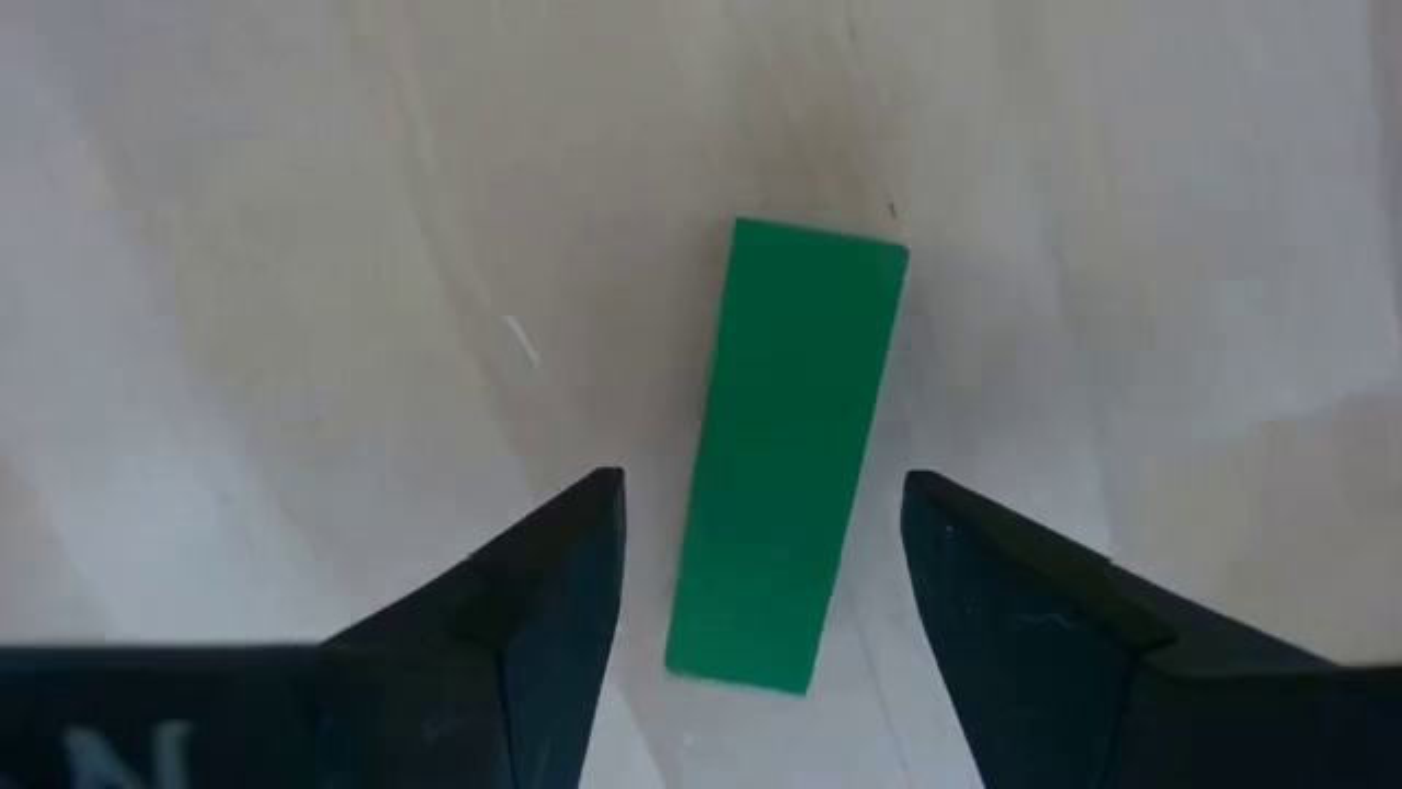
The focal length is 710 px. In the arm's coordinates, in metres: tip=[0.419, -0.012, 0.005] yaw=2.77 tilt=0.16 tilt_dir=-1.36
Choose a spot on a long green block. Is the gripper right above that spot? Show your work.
Long green block: pixel (791, 450)
Where the gripper would land: (766, 503)
Offset right in the picture ≈ 0.004 m
Offset up in the picture ≈ 0.009 m
Picture right, in the arm's axes = (cos(yaw), sin(yaw)) = (cos(2.77), sin(2.77)) = (-0.932, 0.363)
Picture up, in the arm's axes = (-sin(yaw), cos(yaw)) = (-0.363, -0.932)
Move = offset right × picture right + offset up × picture up = 0.004 × (-0.932, 0.363) + 0.009 × (-0.363, -0.932) = (-0.007, -0.007) m
Goal = tip + move = (0.419, -0.012) + (-0.007, -0.007) = (0.412, -0.019) m
Length of the move = √((-0.007)² + (-0.007)²) = 0.010 m
Lined up (within 0.02 m)? 0.010 < 0.02, so yes
